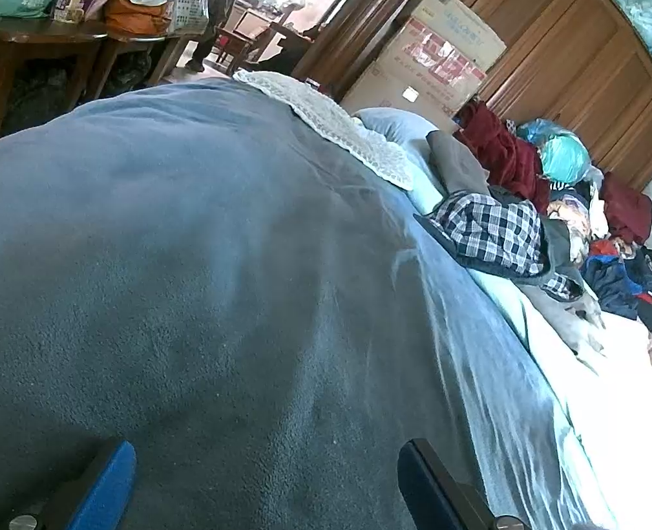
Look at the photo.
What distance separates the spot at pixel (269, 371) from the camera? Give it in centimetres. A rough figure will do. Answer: Looks like 16 cm.
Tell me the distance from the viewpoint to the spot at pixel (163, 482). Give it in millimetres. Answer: It's roughly 93 mm from the lens.
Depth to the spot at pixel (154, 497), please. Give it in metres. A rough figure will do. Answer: Close to 0.09 m.
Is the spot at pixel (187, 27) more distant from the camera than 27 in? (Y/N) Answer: Y.
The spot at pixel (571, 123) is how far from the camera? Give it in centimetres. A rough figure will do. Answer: The depth is 182 cm.
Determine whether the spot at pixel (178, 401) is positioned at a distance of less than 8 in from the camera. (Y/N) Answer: Y.
